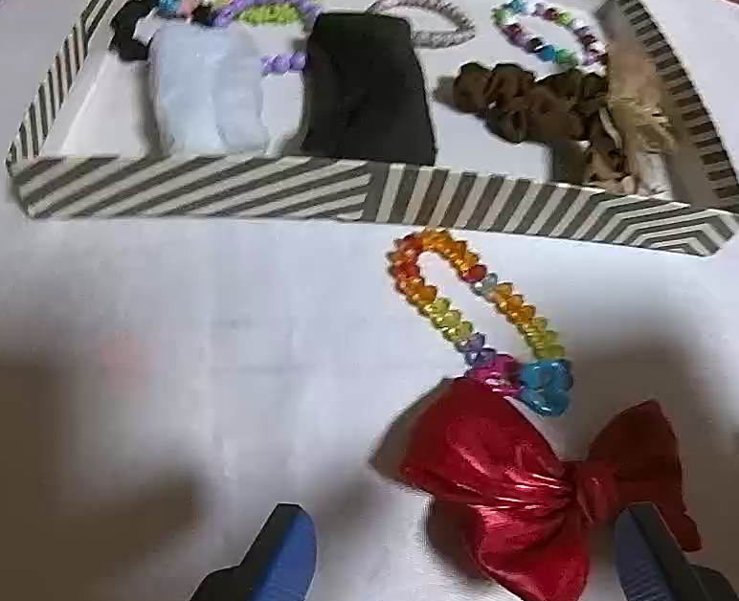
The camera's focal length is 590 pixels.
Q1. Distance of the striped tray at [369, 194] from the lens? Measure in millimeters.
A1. about 227 millimeters

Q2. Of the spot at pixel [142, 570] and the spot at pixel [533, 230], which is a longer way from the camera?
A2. the spot at pixel [533, 230]

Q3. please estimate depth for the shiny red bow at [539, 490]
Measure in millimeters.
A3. about 176 millimeters

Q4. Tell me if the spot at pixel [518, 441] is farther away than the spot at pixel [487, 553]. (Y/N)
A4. Y

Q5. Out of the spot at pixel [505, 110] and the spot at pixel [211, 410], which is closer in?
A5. the spot at pixel [211, 410]

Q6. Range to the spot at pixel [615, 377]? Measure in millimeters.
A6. about 223 millimeters

